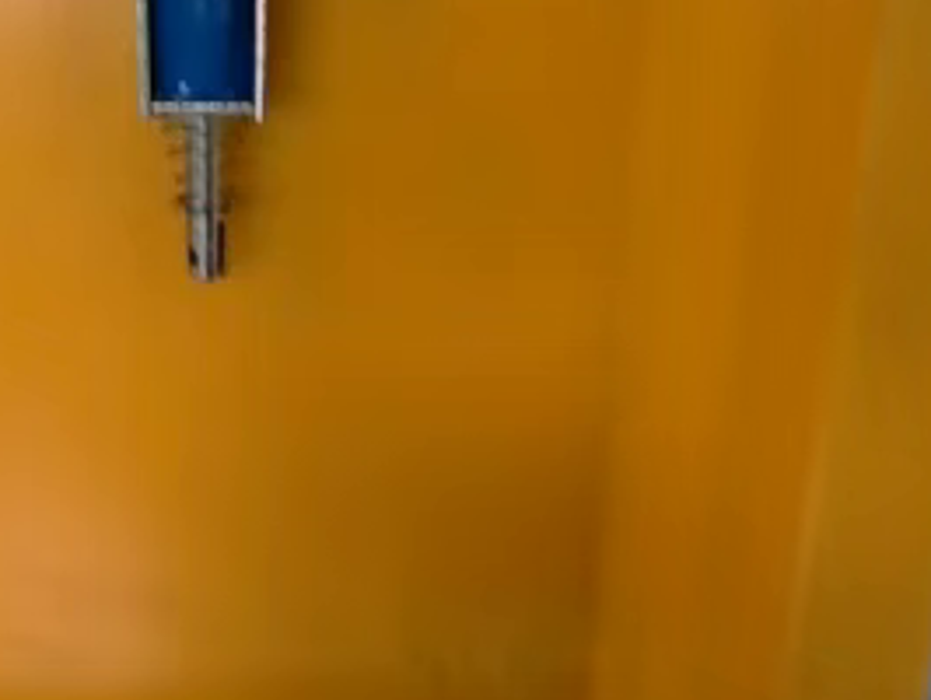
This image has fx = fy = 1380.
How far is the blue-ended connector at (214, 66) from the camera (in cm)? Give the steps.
Physical size ≈ 1.5 cm
Edge pixels: (141, 66), (264, 66)
Size in pixels = 264 − 141 = 123 px
Distance from the camera = focal length × physical size / size in pixels = 1380 × 1.5 / 123 = 16.8 cm
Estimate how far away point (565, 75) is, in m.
0.182
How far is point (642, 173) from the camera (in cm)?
18.6
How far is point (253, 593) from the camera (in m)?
0.212
